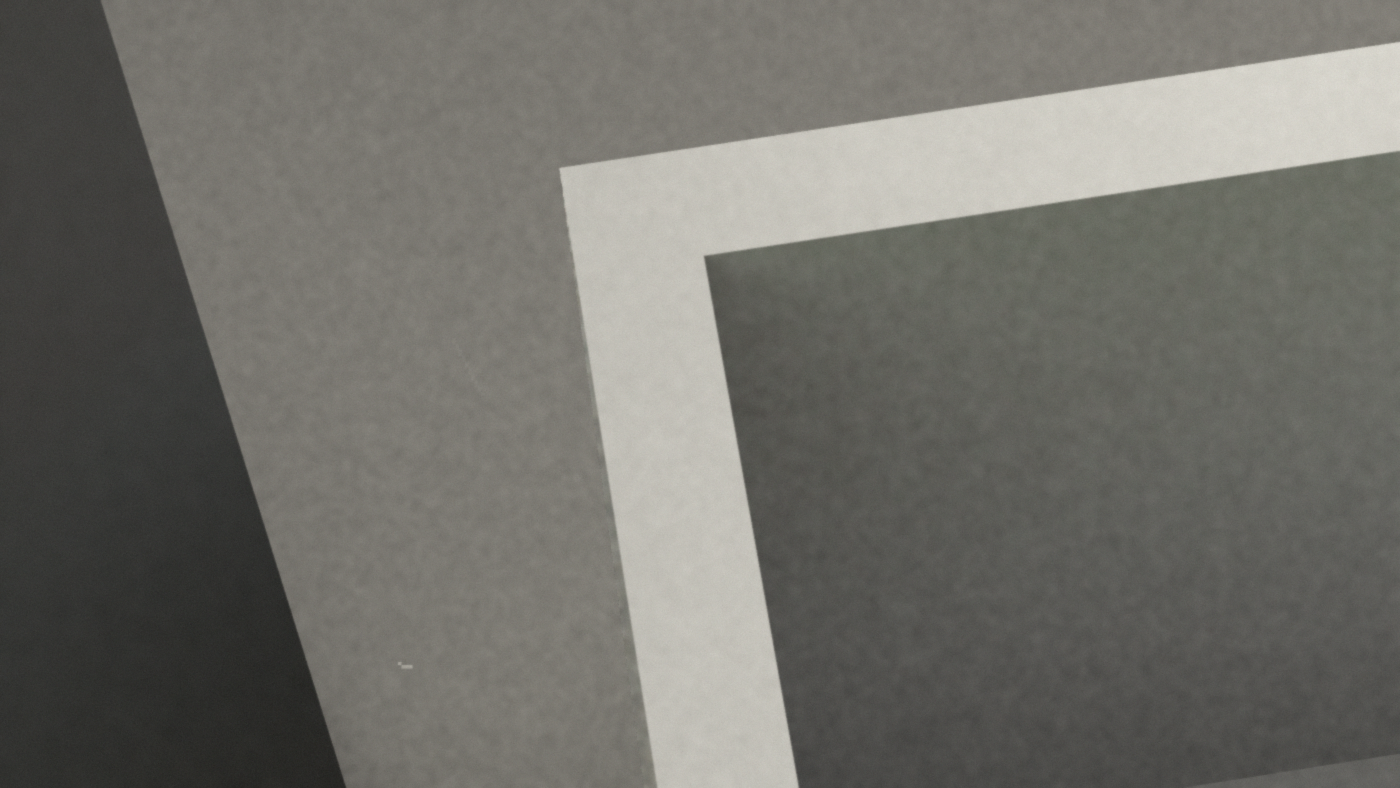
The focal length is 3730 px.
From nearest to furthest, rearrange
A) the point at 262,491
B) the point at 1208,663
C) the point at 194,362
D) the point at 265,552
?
the point at 194,362 → the point at 265,552 → the point at 1208,663 → the point at 262,491

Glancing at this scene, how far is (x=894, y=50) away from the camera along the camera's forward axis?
61.2 cm

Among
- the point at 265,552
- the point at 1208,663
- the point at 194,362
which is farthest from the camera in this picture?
the point at 1208,663

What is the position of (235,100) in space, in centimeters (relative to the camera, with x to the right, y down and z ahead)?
(-7.6, -4.8, 61.3)

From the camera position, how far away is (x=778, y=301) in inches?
15.97

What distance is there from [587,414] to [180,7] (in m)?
0.10

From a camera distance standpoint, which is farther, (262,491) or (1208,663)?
(262,491)

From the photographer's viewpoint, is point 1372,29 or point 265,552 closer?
point 265,552

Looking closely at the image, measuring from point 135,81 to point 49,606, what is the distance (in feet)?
0.65

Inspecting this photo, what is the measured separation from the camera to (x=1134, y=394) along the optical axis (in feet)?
1.43

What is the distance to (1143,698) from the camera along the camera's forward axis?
0.51m

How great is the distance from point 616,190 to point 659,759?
0.218 ft

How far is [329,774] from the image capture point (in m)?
0.52

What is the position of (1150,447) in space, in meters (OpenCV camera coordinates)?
(0.054, 0.006, 0.449)

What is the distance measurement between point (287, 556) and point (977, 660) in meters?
0.13

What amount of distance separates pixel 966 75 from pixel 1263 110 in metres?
0.21

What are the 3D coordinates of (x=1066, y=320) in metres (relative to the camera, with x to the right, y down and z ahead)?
(0.041, -0.008, 0.419)

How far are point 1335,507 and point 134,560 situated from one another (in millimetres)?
150

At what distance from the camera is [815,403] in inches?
16.79

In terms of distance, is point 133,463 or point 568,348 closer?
point 133,463

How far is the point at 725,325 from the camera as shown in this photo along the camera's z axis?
1.339 feet

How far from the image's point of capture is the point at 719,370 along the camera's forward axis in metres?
0.39

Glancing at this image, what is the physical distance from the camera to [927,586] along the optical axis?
472 mm
